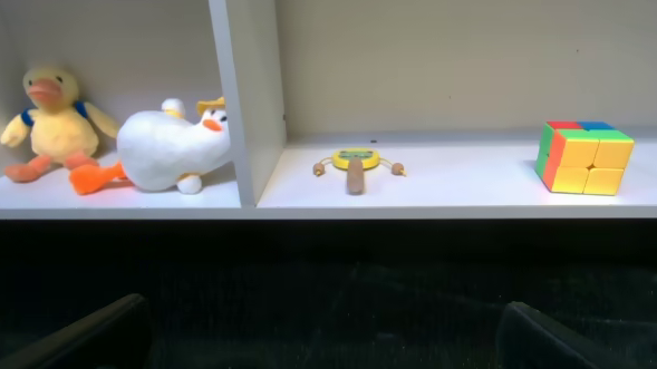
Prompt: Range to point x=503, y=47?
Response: 16.9in

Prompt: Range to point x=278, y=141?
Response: 16.1in

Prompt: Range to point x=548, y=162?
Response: 13.0in

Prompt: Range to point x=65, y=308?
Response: 13.6in

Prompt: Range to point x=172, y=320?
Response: 12.8in

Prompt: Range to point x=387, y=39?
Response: 17.0in

